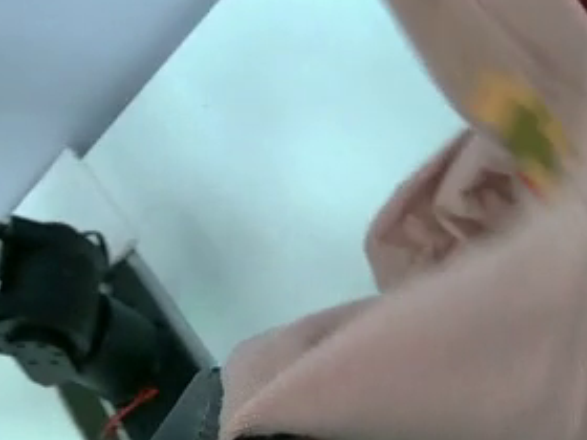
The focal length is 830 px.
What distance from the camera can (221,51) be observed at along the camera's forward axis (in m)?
0.720

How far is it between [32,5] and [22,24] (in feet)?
0.062

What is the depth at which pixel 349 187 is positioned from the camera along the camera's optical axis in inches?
21.95

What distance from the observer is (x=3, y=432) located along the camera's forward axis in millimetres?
655

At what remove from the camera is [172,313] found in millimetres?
591

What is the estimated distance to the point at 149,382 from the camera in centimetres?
56.3

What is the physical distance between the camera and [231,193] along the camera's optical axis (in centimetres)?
62.4

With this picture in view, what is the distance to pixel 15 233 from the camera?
0.496 metres

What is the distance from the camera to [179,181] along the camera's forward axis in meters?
0.668

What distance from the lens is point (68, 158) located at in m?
0.783

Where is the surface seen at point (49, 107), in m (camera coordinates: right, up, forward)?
(-0.229, 0.104, 0.775)

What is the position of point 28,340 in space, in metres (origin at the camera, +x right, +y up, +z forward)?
(-0.160, -0.073, 0.490)

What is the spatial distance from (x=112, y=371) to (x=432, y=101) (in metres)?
0.275

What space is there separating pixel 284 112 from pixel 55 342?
24.8cm

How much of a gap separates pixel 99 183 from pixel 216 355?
0.808 ft

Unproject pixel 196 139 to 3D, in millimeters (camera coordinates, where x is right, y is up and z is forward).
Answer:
(-80, 65, 681)
